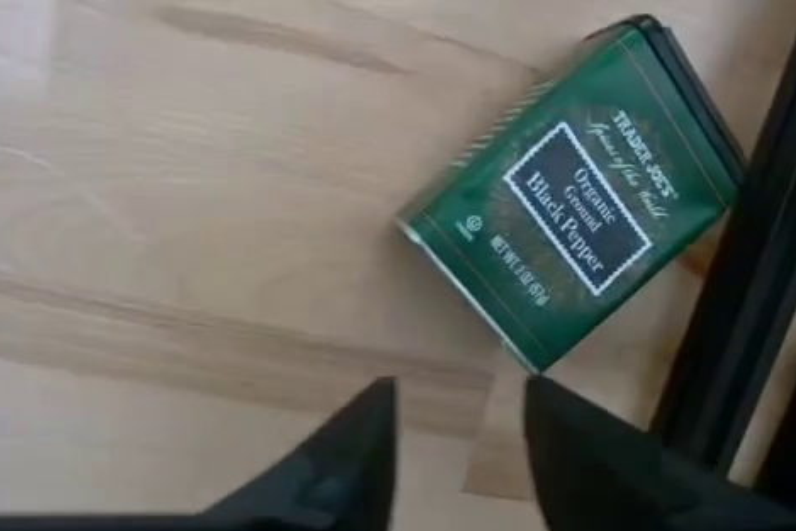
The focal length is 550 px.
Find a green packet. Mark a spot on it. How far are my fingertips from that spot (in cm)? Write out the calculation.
Where the fingertips would meet: pixel (468, 399), depth ≈ 10.9 cm
Green packet: pixel (581, 194), depth ≈ 14.7 cm
Ahead = object depth − fingertip depth = 14.7 − 10.9 = 3.8 cm
Right of the fingertips ≈ 3.4 cm
Down from the fingertips ≈ -4.8 cm
Distance = √(ahead² + right² + down²) = √(3.8² + 3.4² + (-4.8)²) = 7.0 cm
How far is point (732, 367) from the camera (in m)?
0.180
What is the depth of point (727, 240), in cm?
17.8
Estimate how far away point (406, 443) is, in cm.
20.7
